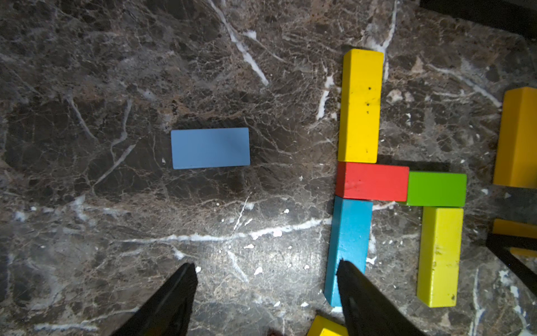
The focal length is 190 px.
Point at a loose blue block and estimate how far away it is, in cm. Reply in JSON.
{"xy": [210, 148], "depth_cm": 14.9}
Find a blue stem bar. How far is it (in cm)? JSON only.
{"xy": [348, 238], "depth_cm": 16.3}
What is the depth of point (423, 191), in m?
0.170
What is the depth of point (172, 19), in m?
0.156
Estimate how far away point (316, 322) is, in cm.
17.5
